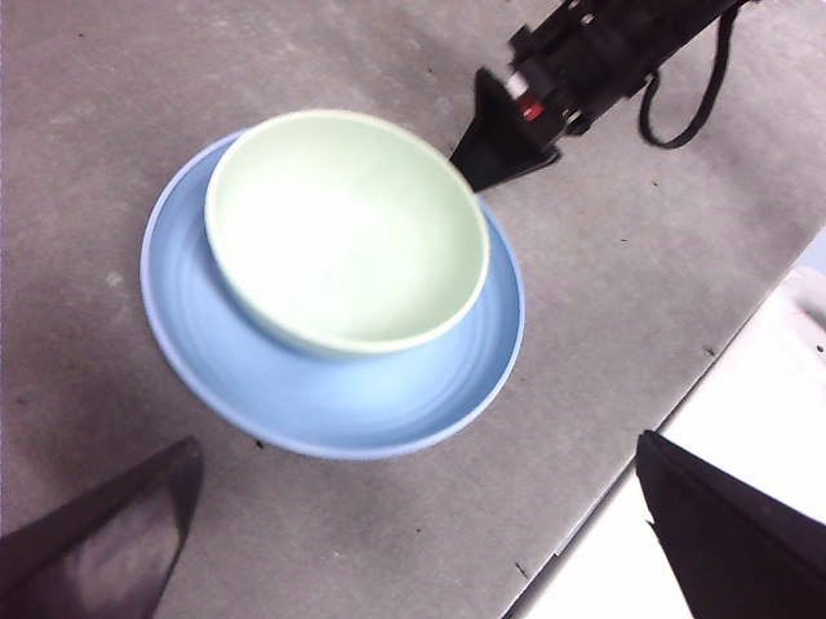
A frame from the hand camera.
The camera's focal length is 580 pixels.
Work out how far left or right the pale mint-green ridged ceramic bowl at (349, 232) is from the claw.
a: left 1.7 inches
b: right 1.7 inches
a: left 1.7 inches
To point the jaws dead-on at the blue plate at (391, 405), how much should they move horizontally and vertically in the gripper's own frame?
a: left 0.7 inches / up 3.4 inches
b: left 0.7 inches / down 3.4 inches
b: left 0.7 inches / down 3.4 inches
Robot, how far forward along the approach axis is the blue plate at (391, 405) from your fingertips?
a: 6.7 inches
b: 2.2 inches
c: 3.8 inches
a: 6.7 inches
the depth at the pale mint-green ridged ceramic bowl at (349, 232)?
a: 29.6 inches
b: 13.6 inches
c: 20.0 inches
b: 13.6 inches
